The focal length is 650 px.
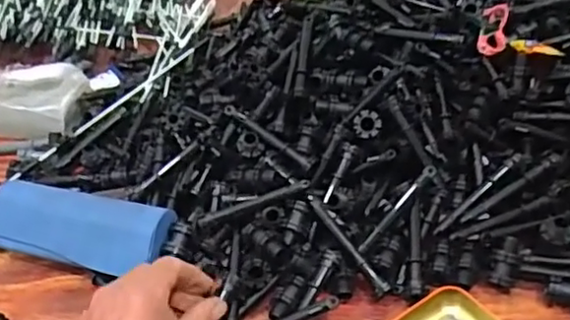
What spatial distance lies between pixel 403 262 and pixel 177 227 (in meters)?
0.183

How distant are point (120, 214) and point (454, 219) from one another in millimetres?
270

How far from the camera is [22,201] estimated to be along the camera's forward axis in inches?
21.55

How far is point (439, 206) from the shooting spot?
1.770 feet

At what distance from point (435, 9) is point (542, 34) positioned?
0.103 m

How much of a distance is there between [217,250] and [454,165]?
0.713 feet

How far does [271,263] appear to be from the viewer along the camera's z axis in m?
0.511

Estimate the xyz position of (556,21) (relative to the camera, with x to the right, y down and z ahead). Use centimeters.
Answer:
(25.8, -13.0, 62.7)

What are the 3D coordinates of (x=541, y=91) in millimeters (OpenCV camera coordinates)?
(226, -60, 575)

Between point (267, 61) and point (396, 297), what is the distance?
0.840 feet

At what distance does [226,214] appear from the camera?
1.735 ft

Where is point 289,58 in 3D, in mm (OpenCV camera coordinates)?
(5, -96, 630)

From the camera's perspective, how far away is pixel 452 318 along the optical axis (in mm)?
475

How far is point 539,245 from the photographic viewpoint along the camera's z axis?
0.524 meters

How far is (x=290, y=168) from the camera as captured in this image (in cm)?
55.7

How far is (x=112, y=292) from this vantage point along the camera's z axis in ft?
1.354

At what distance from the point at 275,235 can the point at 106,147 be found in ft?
0.732

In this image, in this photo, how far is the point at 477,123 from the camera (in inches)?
22.32
